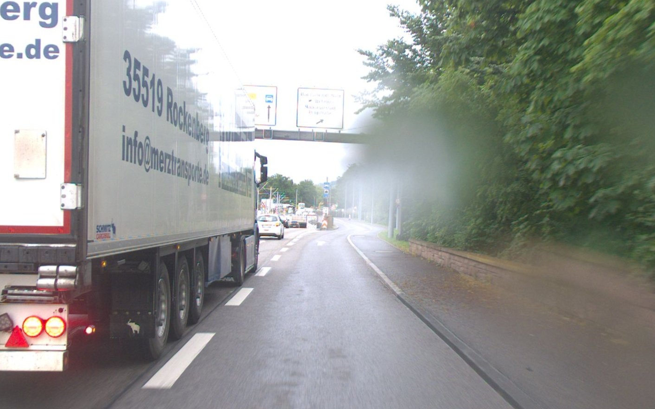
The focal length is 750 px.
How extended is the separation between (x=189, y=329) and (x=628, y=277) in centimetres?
653

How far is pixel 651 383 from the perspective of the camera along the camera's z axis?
21.6 ft

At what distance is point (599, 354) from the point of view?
803cm

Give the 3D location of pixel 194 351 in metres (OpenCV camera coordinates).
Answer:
(-1.48, 1.57, 8.36)

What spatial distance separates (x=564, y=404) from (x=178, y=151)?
178 inches

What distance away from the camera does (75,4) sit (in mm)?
4592

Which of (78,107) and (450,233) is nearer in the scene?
(78,107)

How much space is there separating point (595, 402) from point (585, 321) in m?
4.44

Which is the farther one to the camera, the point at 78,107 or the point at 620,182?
the point at 620,182

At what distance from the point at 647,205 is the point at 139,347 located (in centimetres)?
674

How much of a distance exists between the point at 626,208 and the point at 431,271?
9.01m

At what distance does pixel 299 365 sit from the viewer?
771cm

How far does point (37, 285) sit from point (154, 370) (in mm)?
3218

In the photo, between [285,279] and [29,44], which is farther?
[285,279]

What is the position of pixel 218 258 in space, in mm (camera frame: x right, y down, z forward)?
(-1746, 827, 11972)

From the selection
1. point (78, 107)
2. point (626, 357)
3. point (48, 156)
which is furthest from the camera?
point (626, 357)

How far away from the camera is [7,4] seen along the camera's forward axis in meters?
4.10

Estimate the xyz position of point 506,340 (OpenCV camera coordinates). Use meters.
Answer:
(2.12, 1.54, 8.82)

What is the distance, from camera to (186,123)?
850 cm

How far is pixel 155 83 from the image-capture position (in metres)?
6.80

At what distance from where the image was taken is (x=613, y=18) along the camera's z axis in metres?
9.60

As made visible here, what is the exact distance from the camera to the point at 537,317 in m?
10.7

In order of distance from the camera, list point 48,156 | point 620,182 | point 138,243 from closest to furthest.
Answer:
point 48,156 → point 138,243 → point 620,182
